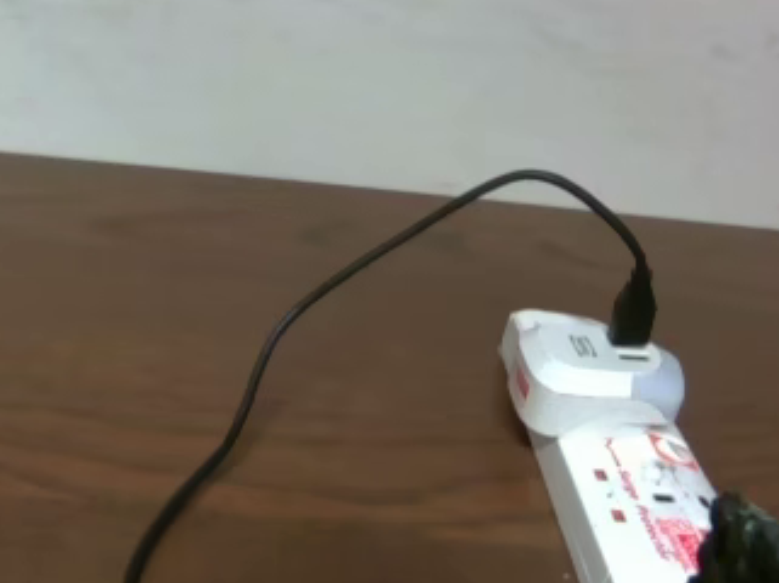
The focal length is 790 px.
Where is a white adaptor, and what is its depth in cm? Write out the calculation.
Pixel: (595, 389)
Edge pixels: (560, 523), (699, 472)
Size in the image = √((699 − 560)² + (523 − 472)²) = 148 px
Real size ≈ 6.2 cm
Depth = focal length × real size ÷ size in the image = 790 × 6.2 ÷ 148 = 33.1 cm
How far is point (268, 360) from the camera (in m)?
0.409
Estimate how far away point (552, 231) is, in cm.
57.2
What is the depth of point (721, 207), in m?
0.618
